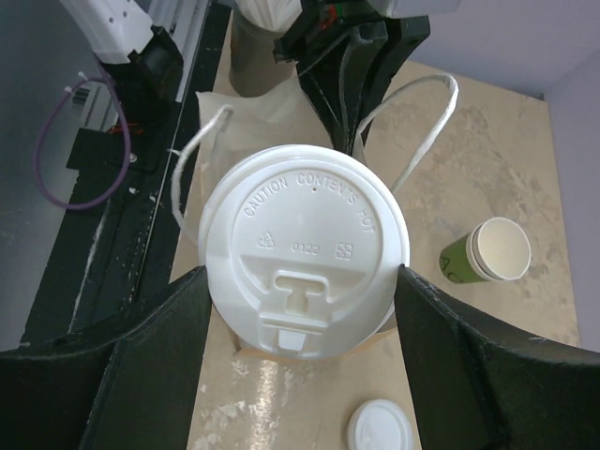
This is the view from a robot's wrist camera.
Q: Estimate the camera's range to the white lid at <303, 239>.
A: 14.2 cm
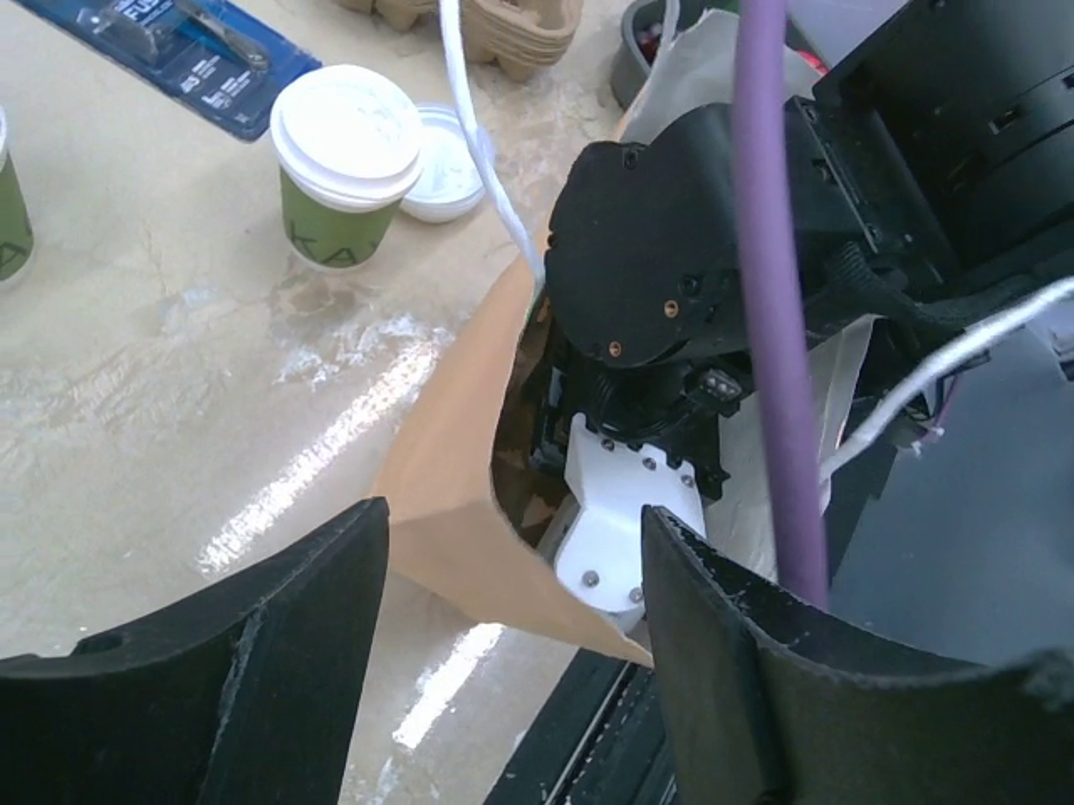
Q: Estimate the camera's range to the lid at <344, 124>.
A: 36.8 cm
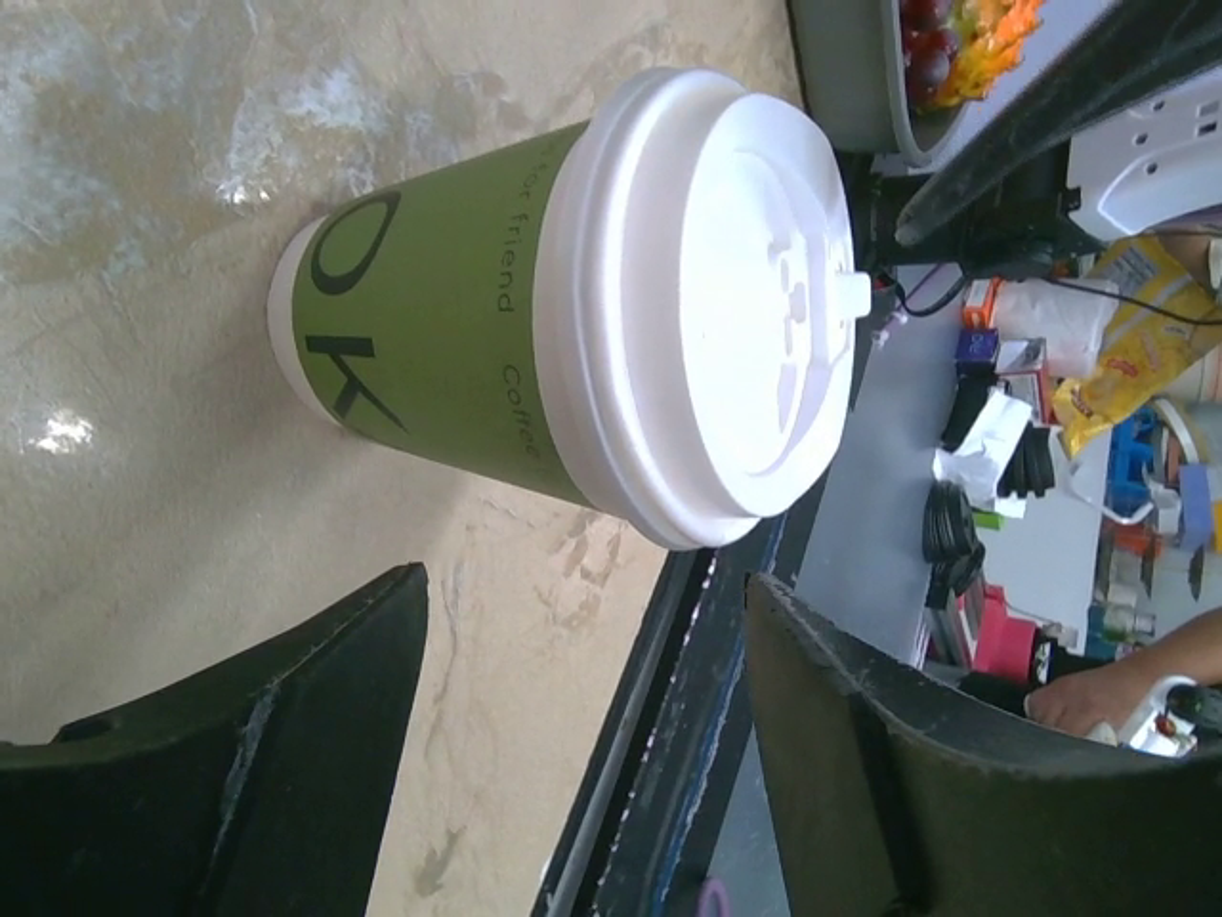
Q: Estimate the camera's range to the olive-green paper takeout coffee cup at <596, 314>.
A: 11.2 cm
